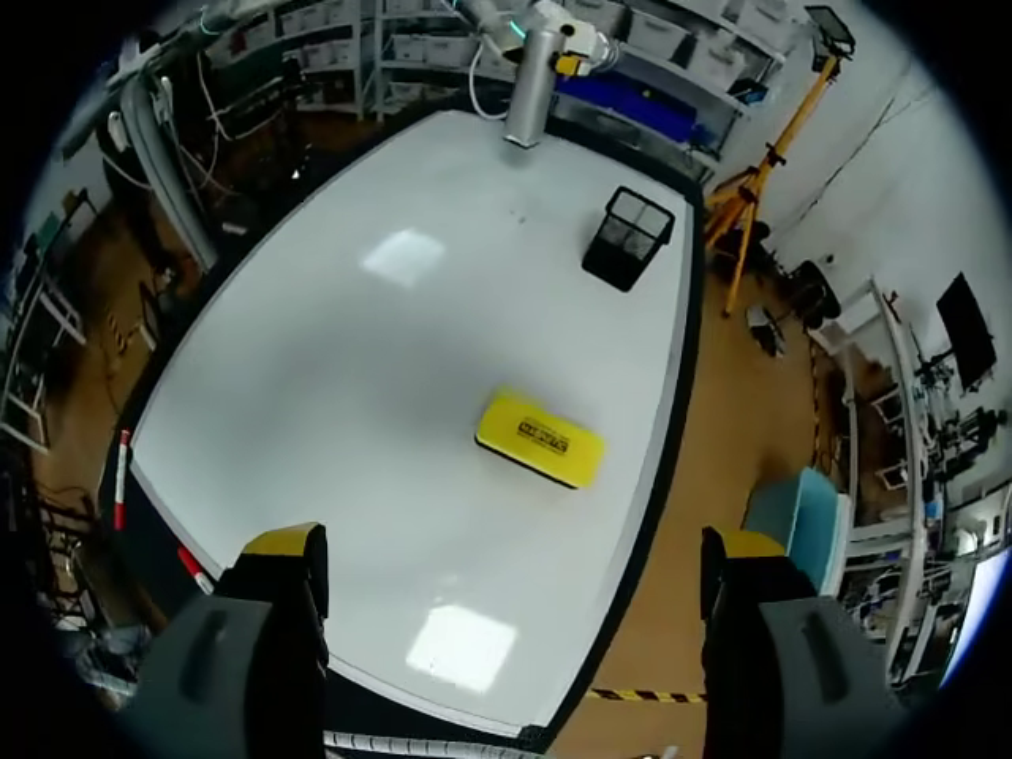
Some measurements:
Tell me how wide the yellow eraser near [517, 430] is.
4.8 cm
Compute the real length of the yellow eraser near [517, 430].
11.1 cm
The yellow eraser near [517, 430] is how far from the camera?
28.3 cm
